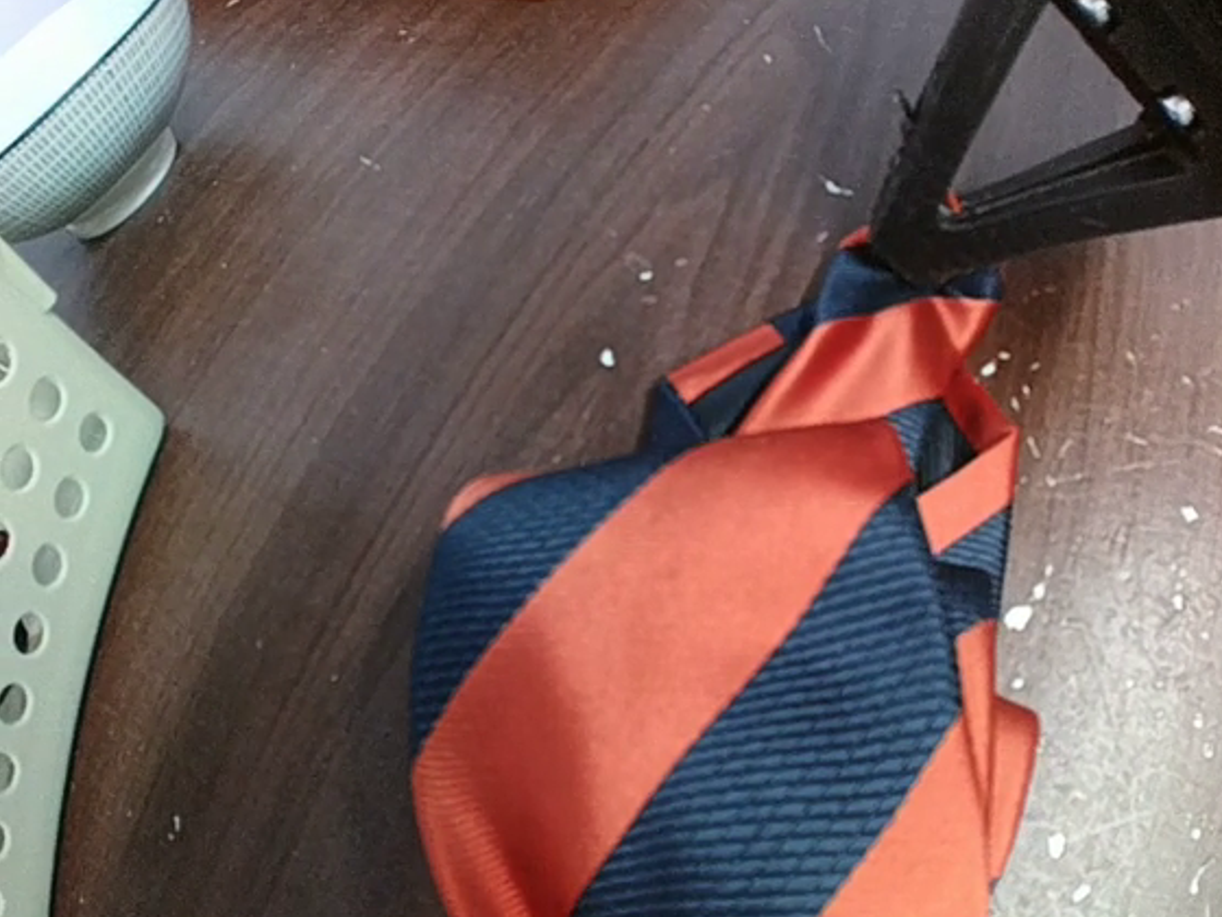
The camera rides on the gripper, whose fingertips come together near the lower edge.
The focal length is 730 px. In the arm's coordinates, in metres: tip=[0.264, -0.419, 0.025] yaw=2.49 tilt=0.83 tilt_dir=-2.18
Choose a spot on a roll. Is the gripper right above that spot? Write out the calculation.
Roll: at (736, 669)
Going straight down, the gripper lands at: (719, 892)
Gap right in the picture ≈ 0.004 m
Gap up in the picture ≈ 0.026 m
Picture right, in the arm's axes = (cos(yaw), sin(yaw)) = (cos(2.49), sin(2.49)) = (-0.795, 0.606)
Picture up, in the arm's axes = (-sin(yaw), cos(yaw)) = (-0.606, -0.795)
Move = gap right * picture right + gap up * picture up = 0.004 * (-0.795, 0.606) + 0.026 * (-0.606, -0.795) = (-0.019, -0.018) m
Goal = tip + move = (0.264, -0.419) + (-0.019, -0.018) = (0.245, -0.437) m
Length of the move = sqrt((-0.019)^2 + (-0.018)^2) = 0.026 m
Lined up (within 0.02 m)? 0.026 >= 0.02, so no
